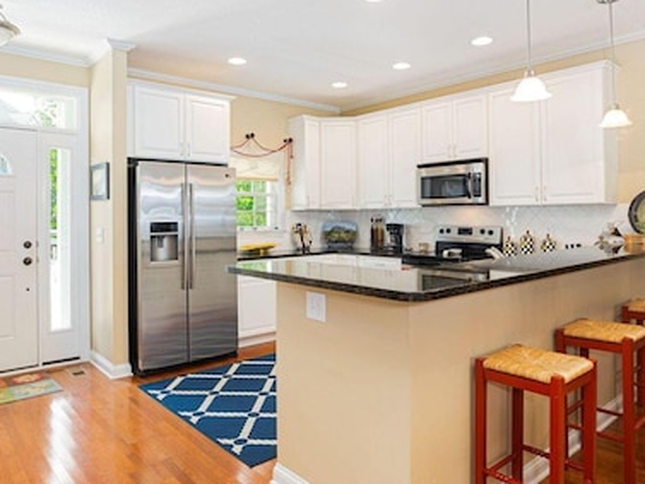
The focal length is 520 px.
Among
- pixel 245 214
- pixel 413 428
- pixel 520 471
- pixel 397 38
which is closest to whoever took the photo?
pixel 413 428

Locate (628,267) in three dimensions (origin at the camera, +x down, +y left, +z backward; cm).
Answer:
(17, -203, -343)

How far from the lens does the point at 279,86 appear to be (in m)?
5.37

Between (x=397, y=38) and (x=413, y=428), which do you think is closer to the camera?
(x=413, y=428)

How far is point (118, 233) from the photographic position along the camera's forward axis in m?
4.15

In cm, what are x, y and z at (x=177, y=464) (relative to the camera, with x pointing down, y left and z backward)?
(115, 76, -277)

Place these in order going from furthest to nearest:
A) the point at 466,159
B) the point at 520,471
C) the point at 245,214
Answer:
the point at 245,214 → the point at 466,159 → the point at 520,471

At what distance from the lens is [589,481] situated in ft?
6.66

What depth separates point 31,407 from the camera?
3549 mm

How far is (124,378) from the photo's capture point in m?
4.15

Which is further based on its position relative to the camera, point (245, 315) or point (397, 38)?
point (245, 315)

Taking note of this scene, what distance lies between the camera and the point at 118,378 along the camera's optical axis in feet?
13.6

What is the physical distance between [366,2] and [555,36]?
5.36 feet

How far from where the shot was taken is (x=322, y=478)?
2.29 m

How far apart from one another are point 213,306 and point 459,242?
96.3 inches

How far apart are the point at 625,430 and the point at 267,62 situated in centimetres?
376

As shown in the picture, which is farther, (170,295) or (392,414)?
(170,295)

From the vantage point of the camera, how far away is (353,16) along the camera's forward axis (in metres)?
3.47

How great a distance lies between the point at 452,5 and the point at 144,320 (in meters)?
3.28

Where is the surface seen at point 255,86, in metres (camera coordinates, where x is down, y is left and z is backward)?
(-1.64, 0.70, -5.36)

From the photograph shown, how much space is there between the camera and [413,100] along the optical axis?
5.53 m

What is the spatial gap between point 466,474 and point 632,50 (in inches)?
136

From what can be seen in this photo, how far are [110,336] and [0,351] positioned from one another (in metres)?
0.86
